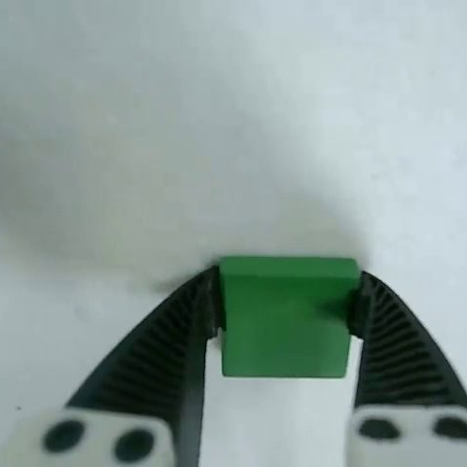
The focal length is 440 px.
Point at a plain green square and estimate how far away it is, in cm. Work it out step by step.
Position in the image: (288, 315)
Edges: (223, 317), (346, 317)
Apparent size = 346 - 223 = 123 px
True size ≈ 3.7 cm
Distance from the camera = focal length · true size / apparent size = 440 · 3.7 / 123 = 13.2 cm
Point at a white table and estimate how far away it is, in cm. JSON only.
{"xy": [273, 117], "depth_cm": 11.2}
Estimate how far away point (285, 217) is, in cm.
12.4
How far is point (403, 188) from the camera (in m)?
0.124
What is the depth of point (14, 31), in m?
0.099
